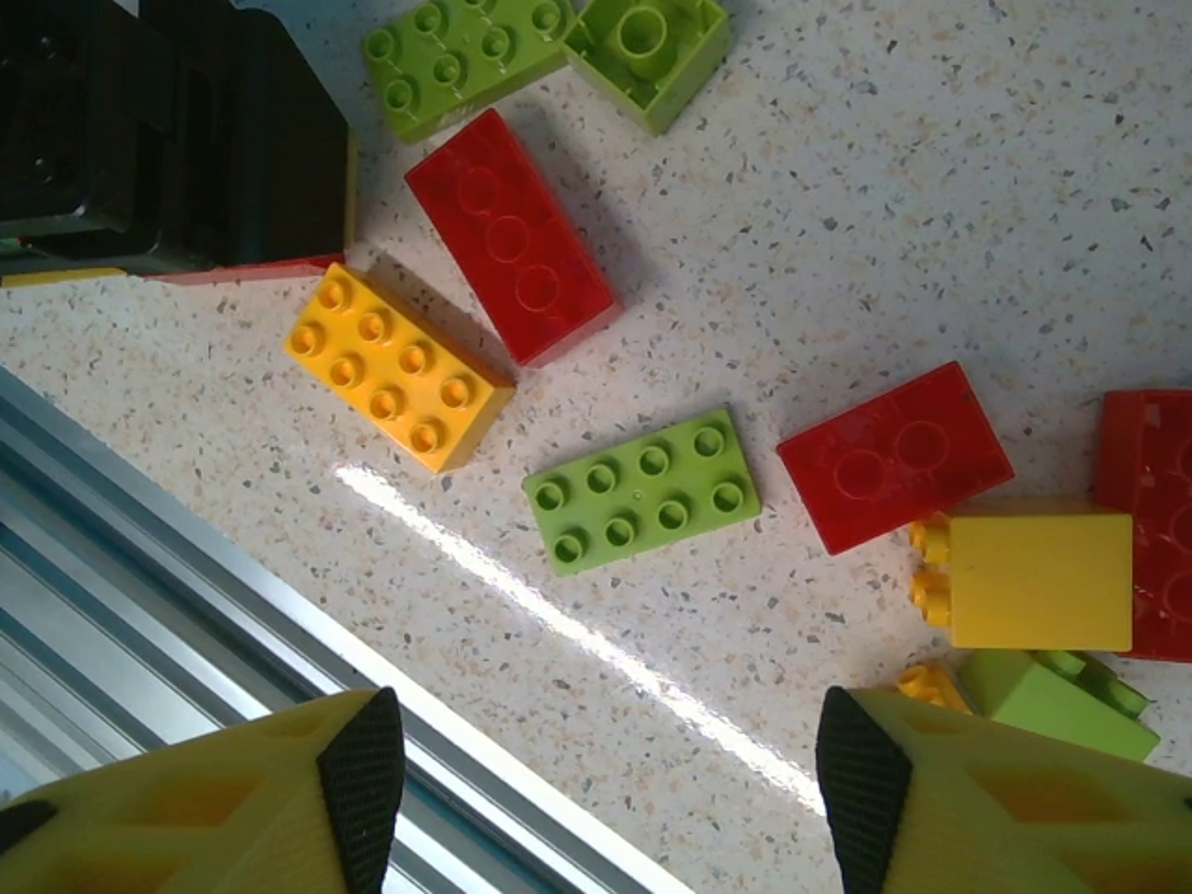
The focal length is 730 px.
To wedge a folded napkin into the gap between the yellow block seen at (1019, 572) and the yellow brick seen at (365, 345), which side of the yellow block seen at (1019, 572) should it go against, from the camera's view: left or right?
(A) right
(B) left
B
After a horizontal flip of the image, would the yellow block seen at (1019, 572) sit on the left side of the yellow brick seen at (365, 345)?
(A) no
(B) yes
B
